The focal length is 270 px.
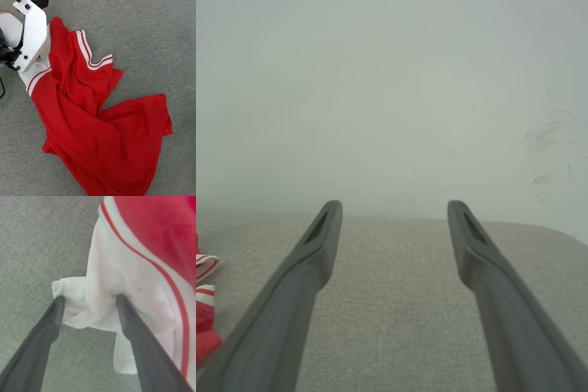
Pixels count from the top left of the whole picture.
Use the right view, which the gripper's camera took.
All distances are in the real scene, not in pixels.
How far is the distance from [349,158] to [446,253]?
31.3cm

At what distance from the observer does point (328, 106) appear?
0.517 meters

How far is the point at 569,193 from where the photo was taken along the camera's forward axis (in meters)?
0.603

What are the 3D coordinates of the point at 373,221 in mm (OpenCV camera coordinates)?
(-30, 39, 413)

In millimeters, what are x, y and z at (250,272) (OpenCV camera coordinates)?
(-150, 80, 277)

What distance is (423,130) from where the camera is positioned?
539 mm

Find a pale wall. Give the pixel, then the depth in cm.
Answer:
(392,81), 50.2 cm

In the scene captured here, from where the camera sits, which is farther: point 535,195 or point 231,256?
point 535,195

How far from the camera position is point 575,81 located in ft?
1.672

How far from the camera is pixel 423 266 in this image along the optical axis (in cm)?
30.9

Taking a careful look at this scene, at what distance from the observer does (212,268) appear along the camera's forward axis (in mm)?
265

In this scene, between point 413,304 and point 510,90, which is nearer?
point 413,304

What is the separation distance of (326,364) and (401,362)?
0.190 ft

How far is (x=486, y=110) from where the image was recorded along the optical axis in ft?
1.727

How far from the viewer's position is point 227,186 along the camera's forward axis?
1.909ft

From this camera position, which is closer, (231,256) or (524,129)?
(231,256)

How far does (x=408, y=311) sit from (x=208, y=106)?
545 millimetres

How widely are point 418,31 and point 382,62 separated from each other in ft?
0.276
